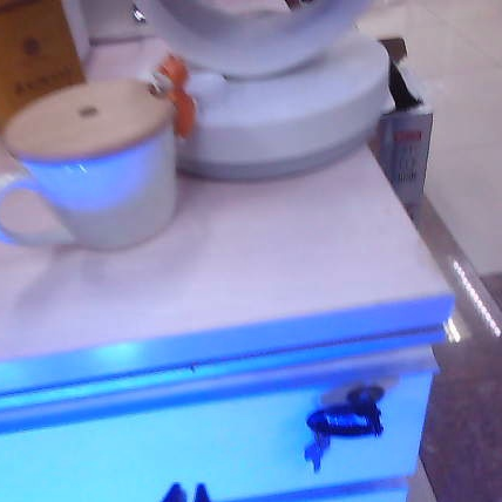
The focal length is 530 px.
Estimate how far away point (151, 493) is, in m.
0.40
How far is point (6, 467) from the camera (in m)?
0.36
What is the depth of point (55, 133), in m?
0.32
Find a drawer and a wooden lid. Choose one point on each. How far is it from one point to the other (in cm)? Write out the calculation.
Drawer: pixel (103, 468), depth: about 36.8 cm
Wooden lid: pixel (93, 120), depth: about 32.2 cm
Gap in the image plane: about 22.6 cm
Depth gap = 36.8 - 32.2 = 4.6 cm
Straight-line distance = sqrt(gap in the image plane^2 + depth gap^2) = sqrt(22.6^2 + 4.6^2) = 23.1 cm
